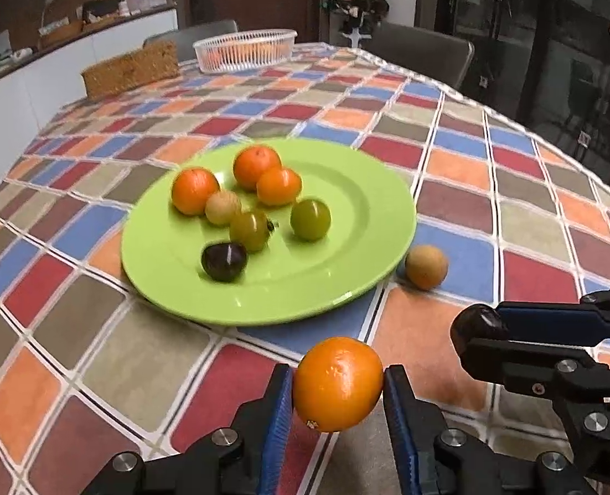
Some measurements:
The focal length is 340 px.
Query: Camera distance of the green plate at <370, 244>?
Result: roughly 21.1 centimeters
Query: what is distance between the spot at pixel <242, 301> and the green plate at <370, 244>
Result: roughly 8.7 centimeters
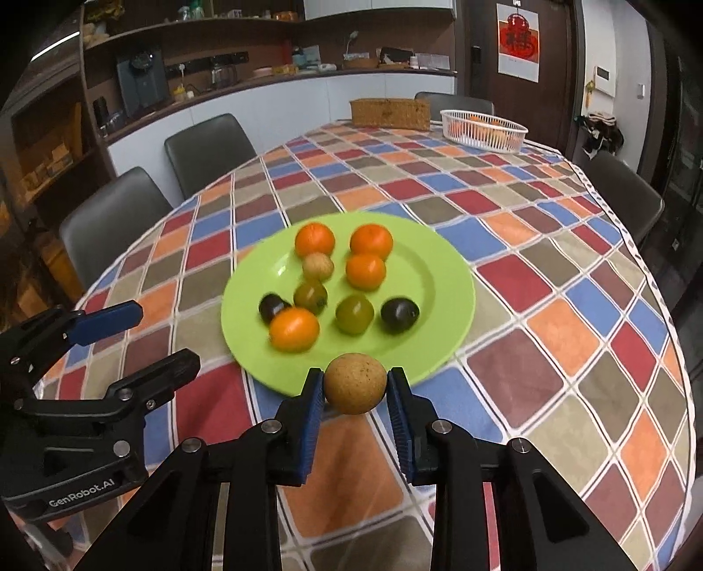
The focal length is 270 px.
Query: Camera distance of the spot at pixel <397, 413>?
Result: roughly 9.7 centimeters
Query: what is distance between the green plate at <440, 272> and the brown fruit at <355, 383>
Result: roughly 14.8 centimeters
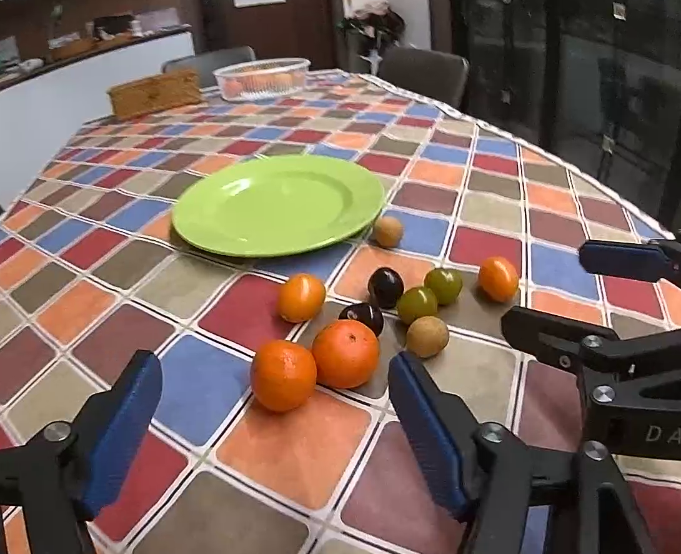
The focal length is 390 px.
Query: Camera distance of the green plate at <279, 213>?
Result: roughly 37.5 centimeters
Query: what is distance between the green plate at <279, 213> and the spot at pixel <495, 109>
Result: roughly 175.5 centimeters
